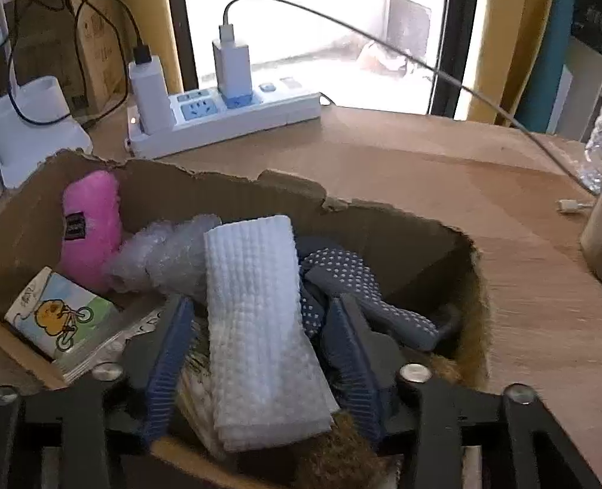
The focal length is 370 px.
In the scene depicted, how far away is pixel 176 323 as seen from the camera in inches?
3.99

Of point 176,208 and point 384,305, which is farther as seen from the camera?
point 176,208

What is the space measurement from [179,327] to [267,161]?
22.8 cm

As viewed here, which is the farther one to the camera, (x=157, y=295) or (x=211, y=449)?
(x=157, y=295)

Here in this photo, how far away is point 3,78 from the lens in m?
0.296

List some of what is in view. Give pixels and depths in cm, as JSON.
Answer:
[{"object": "pink plush", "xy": [90, 226], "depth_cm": 18.8}, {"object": "white folded cloth", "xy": [262, 323], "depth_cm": 14.1}, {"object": "dotted grey glove", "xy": [338, 278], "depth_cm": 15.6}, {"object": "cartoon-printed packet", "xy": [63, 314], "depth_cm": 16.9}, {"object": "torn cardboard box", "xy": [391, 218], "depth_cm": 16.8}]

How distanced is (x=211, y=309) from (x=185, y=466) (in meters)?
0.072

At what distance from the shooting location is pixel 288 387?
0.126 meters

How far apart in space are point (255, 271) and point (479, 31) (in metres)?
0.848

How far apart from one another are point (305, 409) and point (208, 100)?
296 millimetres

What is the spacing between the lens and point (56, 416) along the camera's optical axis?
62mm

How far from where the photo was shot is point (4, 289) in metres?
0.178

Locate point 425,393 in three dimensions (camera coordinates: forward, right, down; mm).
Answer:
(75, 28, 34)

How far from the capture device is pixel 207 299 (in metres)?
0.162

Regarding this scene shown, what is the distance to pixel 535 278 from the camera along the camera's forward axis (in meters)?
0.223

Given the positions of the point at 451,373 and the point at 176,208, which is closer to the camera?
the point at 451,373

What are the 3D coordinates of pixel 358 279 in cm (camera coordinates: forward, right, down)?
(15.6, 2.5, 1.5)

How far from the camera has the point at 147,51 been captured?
261 millimetres
